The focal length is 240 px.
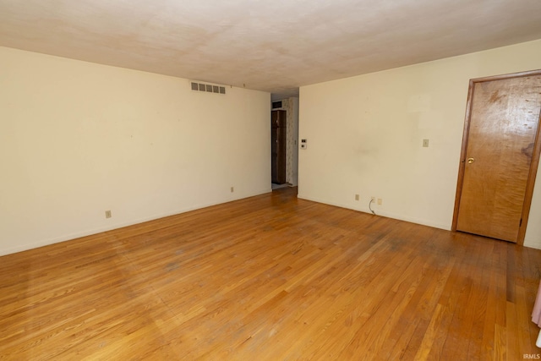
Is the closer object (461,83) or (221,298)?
(221,298)

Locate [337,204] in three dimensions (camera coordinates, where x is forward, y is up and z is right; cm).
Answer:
(474, -47, 133)

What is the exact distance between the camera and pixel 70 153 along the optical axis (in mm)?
3219

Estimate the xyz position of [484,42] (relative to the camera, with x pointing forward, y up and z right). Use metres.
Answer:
(2.69, 1.55, 2.41)

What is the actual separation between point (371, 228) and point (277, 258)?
168 centimetres

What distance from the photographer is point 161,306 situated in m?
2.00

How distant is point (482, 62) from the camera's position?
2.99 m

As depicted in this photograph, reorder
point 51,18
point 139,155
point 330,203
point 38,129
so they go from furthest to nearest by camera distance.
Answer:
point 330,203 → point 139,155 → point 38,129 → point 51,18

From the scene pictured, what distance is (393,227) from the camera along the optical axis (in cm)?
363

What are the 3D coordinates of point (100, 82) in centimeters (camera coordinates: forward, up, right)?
(333, 137, -237)

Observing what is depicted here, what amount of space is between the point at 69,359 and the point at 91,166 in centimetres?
264

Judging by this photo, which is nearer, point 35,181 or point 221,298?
point 221,298

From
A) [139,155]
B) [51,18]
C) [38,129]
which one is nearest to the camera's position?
[51,18]

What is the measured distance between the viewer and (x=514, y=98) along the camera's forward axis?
288 centimetres

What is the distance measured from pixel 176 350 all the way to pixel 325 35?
2943mm

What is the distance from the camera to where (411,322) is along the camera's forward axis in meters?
1.80

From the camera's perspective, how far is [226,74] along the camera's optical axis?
155 inches

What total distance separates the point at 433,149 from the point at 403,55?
1398 mm

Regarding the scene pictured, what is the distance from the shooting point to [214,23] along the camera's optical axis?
2145mm

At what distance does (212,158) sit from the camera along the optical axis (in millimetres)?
4801

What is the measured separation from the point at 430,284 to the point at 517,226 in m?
1.82

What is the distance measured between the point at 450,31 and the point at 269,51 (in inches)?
73.2

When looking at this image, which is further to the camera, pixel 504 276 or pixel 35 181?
pixel 35 181
